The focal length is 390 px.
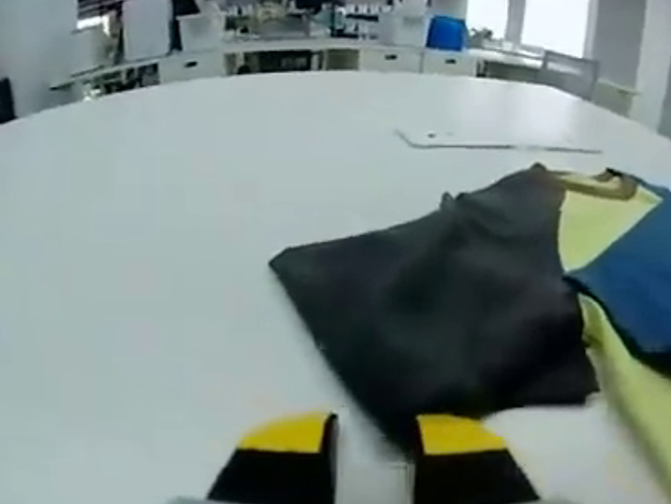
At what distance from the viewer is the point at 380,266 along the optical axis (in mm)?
187

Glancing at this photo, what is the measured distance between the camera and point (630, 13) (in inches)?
104.28

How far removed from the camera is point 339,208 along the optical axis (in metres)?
0.27

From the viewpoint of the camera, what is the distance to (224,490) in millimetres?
71

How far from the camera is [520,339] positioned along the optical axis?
0.472 feet

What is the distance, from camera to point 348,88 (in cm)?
67.3

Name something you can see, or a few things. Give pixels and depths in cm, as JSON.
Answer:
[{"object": "white tabletop", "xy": [59, 262], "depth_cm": 20.7}, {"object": "dark grey sleeve", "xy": [444, 304], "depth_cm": 16.6}]

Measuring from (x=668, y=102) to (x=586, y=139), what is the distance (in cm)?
515.8

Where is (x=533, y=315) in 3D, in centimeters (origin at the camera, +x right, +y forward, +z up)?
(8.8, 15.3, -2.9)

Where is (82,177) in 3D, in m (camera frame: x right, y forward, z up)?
(-0.265, 0.331, 0.076)

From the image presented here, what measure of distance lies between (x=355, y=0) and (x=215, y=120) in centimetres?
644.1

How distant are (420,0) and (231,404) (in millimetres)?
2672

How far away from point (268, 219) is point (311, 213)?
30 millimetres

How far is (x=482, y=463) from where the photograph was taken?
7.4cm

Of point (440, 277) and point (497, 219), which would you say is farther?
point (497, 219)

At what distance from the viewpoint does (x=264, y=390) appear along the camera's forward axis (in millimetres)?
140

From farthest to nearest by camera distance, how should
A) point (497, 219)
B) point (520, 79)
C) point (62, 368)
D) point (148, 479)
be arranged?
1. point (520, 79)
2. point (497, 219)
3. point (62, 368)
4. point (148, 479)

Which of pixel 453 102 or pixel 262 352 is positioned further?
pixel 453 102
